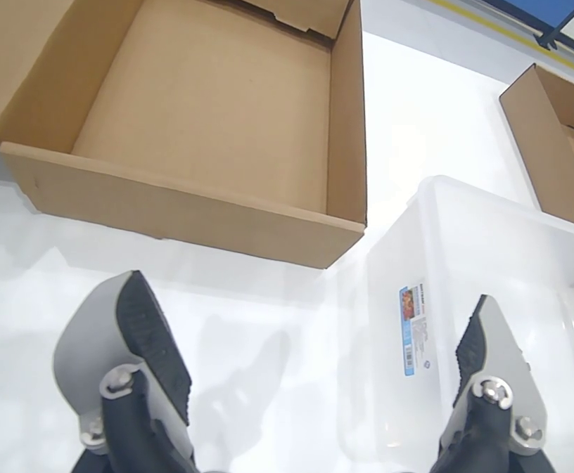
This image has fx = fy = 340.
[INFO] point (271, 386) → the bare floor at (205, 92) length: 27.3 cm
[INFO] point-to-point distance point (550, 171)–point (67, 92): 53.4 cm
[INFO] the bare floor at (205, 92) z distance from camera: 33.6 cm
[INFO] closer: point (402, 86) or point (67, 92): point (67, 92)
[INFO] range point (32, 132) to point (504, 261): 40.1 cm
[INFO] depth of point (550, 171): 43.4 cm
[INFO] point (504, 261) depth value: 32.5 cm
